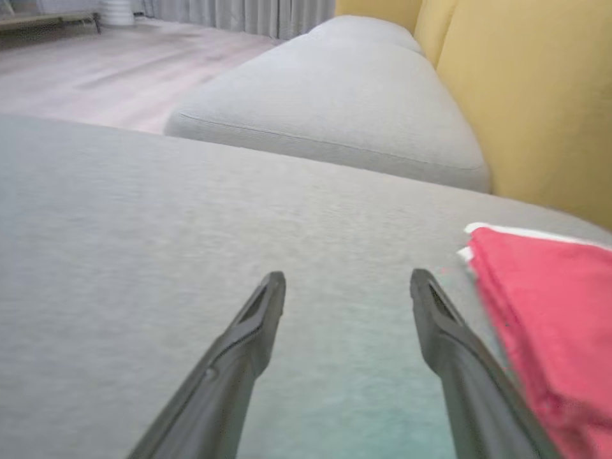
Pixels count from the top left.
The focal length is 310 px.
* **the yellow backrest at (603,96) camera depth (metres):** 0.34
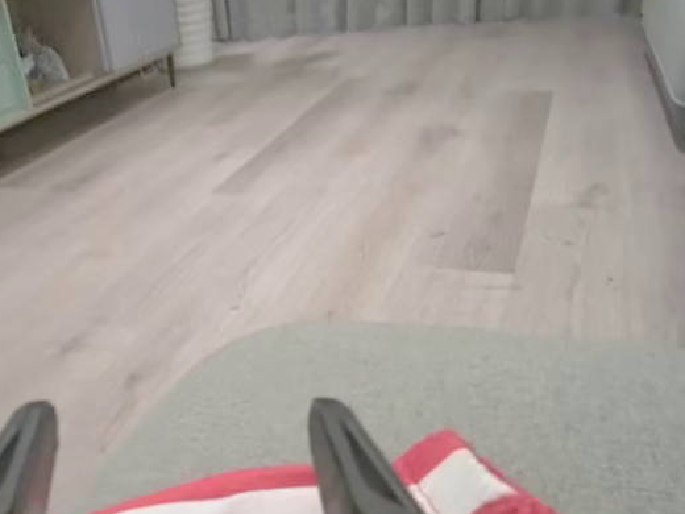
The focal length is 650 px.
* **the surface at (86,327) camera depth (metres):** 1.08
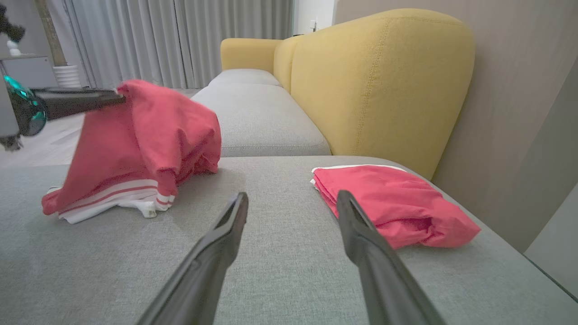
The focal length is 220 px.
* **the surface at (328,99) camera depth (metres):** 0.74
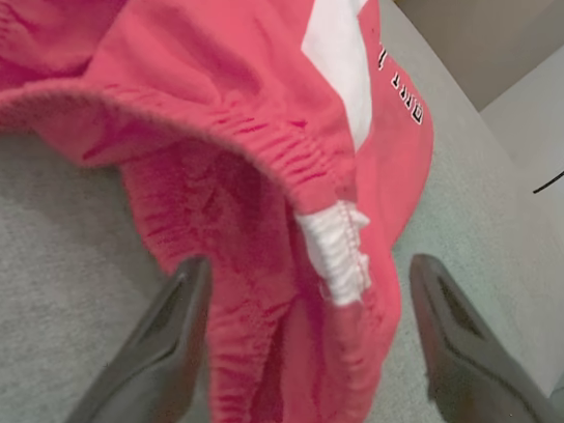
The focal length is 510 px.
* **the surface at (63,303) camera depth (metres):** 0.12
